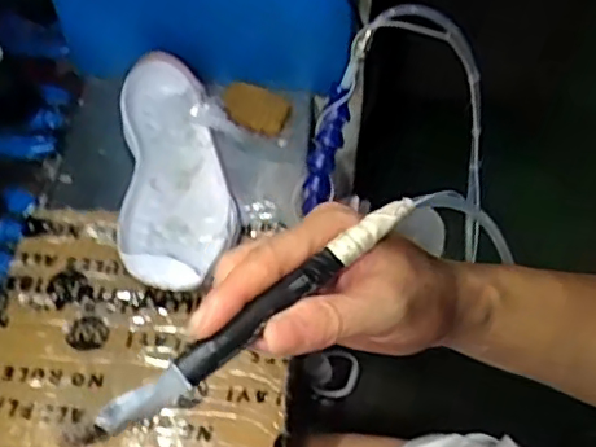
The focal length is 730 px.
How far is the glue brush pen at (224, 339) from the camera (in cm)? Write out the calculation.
Edges: (84, 445), (415, 205)
Physical size across the line of sight ≈ 17.5 cm
Size in the image = √((415 − 84)² + (445 − 205)²) = 409 px
Distance = focal length × physical size ÷ size in the image = 730 × 17.5 ÷ 409 = 31.2 cm
